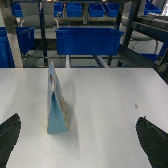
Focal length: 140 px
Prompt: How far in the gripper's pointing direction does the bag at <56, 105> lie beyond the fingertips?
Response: Estimated 6.9 inches.

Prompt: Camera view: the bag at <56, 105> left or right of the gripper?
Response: Looks like left.

